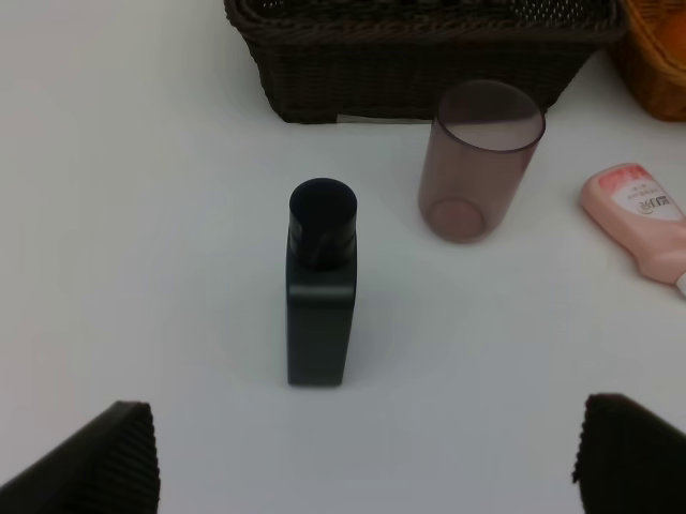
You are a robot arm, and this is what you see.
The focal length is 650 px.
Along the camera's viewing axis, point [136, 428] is 11.0cm out.
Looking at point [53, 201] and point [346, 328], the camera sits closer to point [346, 328].
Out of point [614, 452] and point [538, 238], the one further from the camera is point [538, 238].
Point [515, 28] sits 45.2cm from the camera.
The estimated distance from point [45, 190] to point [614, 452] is 45.5cm.
